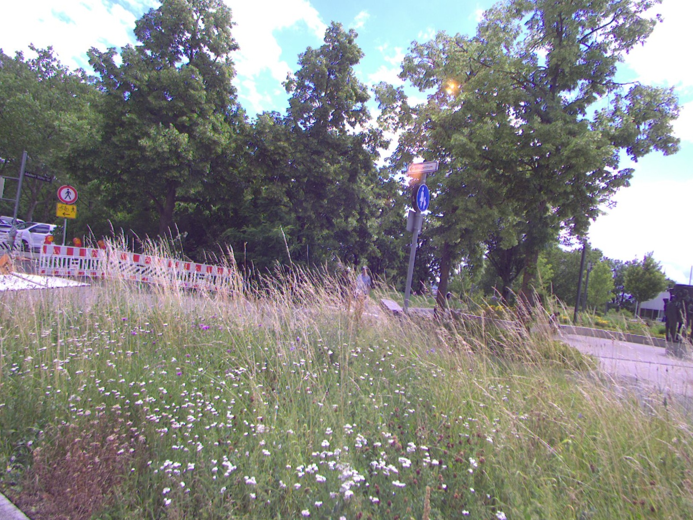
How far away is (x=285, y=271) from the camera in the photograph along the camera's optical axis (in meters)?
17.9

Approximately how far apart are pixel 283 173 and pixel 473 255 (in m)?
8.49

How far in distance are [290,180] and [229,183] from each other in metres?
2.48

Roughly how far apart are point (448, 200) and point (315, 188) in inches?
316

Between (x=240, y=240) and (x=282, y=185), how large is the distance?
13.4 ft

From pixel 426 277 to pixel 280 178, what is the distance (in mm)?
32734

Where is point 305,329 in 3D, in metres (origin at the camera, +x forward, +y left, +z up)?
(5.71, 0.55, -0.89)

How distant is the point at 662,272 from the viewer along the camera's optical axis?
101 ft

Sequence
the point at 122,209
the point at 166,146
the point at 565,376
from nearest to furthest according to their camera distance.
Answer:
the point at 565,376, the point at 166,146, the point at 122,209

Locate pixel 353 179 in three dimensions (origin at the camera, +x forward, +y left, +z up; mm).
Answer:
(19648, -316, 3536)

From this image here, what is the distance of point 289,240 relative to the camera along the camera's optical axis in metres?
17.9

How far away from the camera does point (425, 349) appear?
18.3 ft

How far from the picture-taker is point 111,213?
890 inches

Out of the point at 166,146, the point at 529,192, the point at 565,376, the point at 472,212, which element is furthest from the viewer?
the point at 166,146

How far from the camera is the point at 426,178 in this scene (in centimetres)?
669

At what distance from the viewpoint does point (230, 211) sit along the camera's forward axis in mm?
20467

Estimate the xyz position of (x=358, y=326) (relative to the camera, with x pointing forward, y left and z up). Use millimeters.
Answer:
(5297, -155, -790)

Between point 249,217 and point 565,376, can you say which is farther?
point 249,217

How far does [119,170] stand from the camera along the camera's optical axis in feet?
60.0

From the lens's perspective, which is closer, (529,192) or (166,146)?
(529,192)

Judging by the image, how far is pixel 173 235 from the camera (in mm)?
18830

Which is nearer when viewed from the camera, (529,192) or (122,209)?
(529,192)

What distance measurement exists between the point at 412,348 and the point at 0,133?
3392cm
